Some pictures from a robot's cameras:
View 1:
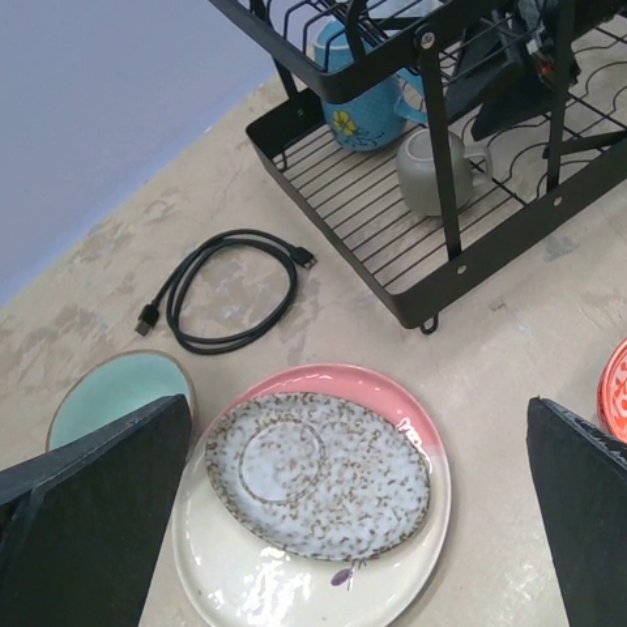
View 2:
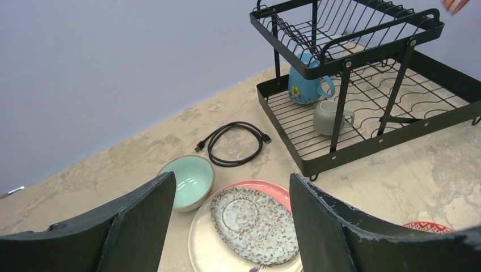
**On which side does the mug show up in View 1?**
right

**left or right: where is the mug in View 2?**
right

